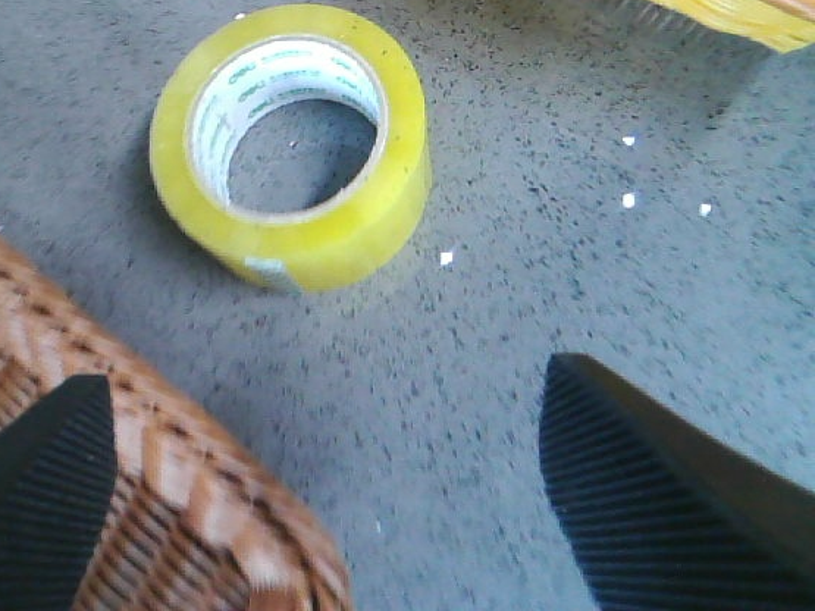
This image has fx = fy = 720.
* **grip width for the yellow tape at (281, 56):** 11 cm
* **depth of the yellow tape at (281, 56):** 31 cm
